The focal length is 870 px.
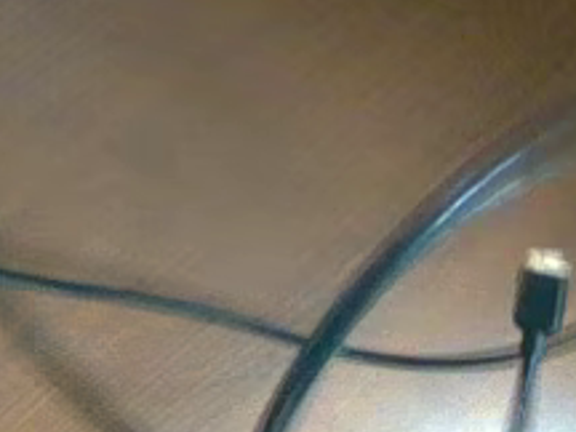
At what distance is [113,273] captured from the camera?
15.28 inches

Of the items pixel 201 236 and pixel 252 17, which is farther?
pixel 252 17

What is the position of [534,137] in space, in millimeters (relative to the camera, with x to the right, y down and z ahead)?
(130, -41, 458)

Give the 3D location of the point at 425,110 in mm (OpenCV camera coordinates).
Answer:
(70, -53, 444)

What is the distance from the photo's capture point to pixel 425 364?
0.417 metres

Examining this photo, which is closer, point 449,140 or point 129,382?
point 129,382

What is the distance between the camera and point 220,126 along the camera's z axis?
0.414 meters

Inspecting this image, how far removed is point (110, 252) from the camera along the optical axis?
39.0 centimetres

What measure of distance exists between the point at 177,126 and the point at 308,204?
0.072m

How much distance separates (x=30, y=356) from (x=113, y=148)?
0.101 metres

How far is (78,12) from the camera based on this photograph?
1.338 ft

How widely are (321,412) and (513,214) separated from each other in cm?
14.3

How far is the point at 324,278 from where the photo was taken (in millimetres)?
413

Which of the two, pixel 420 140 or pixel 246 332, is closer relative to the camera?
pixel 246 332

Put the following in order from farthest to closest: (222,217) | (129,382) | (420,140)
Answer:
(420,140) → (222,217) → (129,382)

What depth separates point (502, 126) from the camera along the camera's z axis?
454mm

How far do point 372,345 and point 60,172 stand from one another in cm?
16.6

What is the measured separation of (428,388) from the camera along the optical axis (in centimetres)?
41.5

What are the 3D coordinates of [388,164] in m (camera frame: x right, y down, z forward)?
(0.050, -0.025, 0.433)

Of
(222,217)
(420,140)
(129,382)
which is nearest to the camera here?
(129,382)

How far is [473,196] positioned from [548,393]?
106 mm

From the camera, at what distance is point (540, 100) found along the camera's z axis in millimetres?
463

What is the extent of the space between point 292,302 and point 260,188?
57mm
